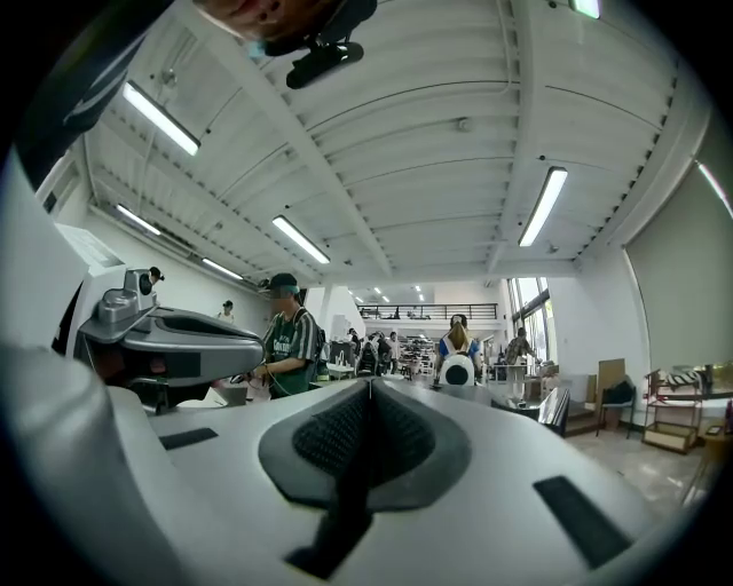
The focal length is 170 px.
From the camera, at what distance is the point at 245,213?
244.7 centimetres

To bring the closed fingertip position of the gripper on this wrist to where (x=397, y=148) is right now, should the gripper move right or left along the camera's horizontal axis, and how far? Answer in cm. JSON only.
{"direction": "right", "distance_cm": 29.0}

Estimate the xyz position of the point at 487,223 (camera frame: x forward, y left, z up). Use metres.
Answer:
(2.152, -1.735, 1.048)

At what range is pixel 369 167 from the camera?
5.458 feet

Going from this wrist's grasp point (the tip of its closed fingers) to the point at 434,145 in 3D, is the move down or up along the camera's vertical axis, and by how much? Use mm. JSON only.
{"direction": "up", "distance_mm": 1513}

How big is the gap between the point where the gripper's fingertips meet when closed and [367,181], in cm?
223.6

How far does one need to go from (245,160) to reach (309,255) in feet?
7.496

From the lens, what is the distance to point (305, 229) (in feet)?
9.234

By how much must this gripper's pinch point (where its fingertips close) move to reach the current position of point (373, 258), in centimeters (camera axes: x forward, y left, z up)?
(343.6, -9.4, 81.5)

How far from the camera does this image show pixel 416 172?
164.4 centimetres

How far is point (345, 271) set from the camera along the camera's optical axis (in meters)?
4.250

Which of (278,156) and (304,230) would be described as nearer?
(278,156)

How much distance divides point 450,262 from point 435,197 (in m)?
1.697

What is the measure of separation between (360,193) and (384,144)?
2.347 feet

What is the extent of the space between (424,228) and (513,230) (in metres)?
1.422

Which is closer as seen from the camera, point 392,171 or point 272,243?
point 392,171

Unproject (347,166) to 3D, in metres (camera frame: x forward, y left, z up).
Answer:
(1.663, 0.248, 1.438)

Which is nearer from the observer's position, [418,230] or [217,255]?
[418,230]

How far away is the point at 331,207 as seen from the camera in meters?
2.303

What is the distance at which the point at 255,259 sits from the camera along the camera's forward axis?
400.4 cm

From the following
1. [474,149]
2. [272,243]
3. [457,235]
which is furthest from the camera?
[272,243]

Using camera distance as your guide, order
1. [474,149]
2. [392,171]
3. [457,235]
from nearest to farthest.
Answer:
[474,149] < [392,171] < [457,235]

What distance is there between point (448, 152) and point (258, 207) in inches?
109.17

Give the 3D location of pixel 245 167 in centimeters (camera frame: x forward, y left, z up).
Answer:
(162.5, 159.1, 163.1)

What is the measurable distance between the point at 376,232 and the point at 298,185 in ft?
4.503

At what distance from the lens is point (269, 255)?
3.783 metres

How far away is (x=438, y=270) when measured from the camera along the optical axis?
11.382 ft
